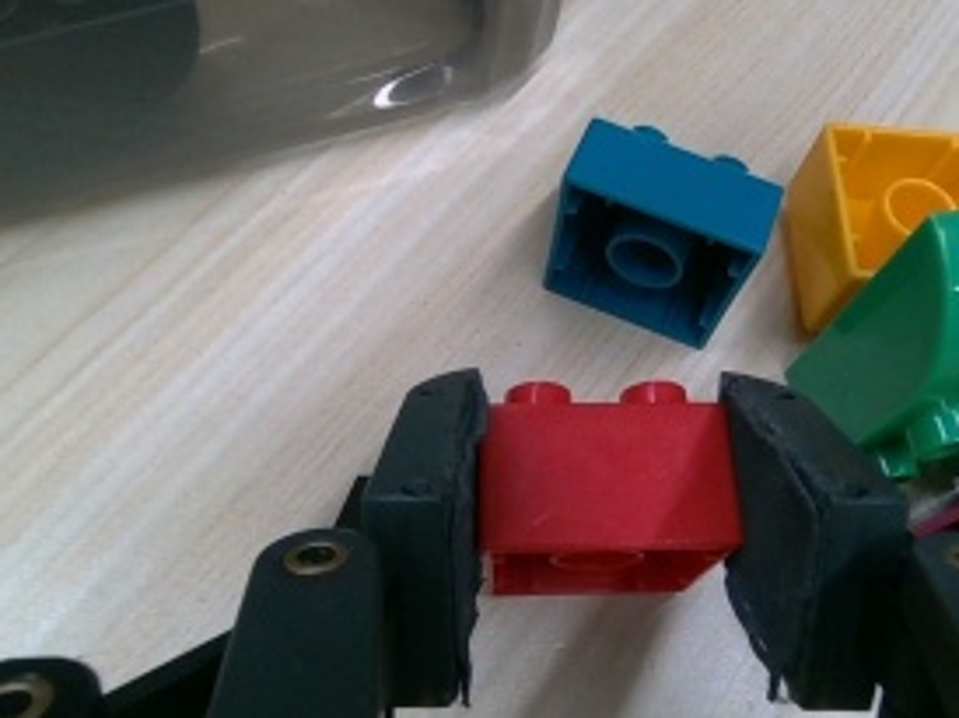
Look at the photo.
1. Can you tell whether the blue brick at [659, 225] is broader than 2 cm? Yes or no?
yes
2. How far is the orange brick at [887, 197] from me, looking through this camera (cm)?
12.9
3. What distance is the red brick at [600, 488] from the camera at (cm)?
8.8
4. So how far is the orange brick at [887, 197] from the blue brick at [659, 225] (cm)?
4.1
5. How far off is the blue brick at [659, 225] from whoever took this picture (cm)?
12.1
